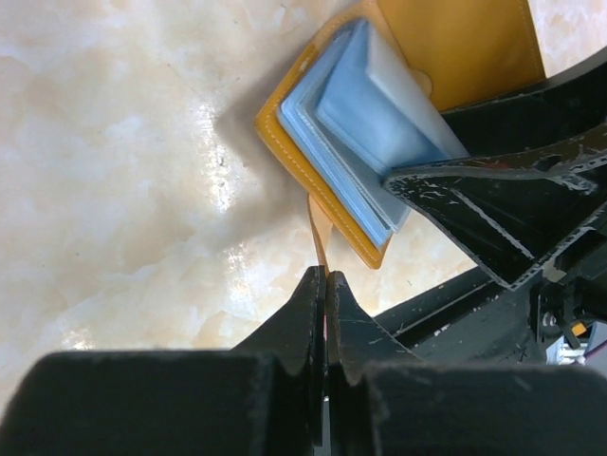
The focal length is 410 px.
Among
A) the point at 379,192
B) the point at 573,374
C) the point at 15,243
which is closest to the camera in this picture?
the point at 573,374

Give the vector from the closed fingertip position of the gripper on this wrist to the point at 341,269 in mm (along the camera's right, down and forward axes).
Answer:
(14, 4, 83)

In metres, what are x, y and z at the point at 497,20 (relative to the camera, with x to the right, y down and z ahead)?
(0.092, -0.098, 0.188)

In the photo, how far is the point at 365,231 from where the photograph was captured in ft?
0.66

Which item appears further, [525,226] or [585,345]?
[585,345]

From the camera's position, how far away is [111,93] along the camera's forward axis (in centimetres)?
15.4

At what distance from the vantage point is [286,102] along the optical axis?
16.7cm

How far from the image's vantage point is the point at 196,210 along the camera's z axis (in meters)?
0.18

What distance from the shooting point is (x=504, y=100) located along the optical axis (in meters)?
0.20

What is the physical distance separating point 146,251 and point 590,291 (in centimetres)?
40.9

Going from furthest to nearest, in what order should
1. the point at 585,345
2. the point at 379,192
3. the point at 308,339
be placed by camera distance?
the point at 585,345 → the point at 379,192 → the point at 308,339

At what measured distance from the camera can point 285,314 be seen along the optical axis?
100 mm

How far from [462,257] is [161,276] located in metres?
0.21

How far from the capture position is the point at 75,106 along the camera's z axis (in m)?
0.15

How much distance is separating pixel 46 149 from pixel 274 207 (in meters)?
0.10

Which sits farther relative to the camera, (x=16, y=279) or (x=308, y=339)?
(x=16, y=279)

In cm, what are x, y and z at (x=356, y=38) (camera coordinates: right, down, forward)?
(2.2, -8.0, 17.3)

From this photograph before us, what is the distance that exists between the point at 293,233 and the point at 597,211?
0.429ft

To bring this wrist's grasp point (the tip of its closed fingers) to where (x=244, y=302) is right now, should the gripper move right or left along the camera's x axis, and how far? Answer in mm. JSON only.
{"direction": "left", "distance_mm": 36}

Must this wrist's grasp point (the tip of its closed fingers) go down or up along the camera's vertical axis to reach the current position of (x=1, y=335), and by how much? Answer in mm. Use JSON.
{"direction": "down", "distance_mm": 19}

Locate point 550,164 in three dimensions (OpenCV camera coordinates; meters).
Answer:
(0.091, -0.023, 0.145)

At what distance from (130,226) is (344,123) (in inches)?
3.83

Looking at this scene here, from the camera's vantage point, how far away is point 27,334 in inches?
6.04

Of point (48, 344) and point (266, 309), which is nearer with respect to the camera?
point (48, 344)

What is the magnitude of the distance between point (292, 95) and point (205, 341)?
0.12 meters

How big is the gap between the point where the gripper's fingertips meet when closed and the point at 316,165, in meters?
0.06

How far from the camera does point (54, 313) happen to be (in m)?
0.16
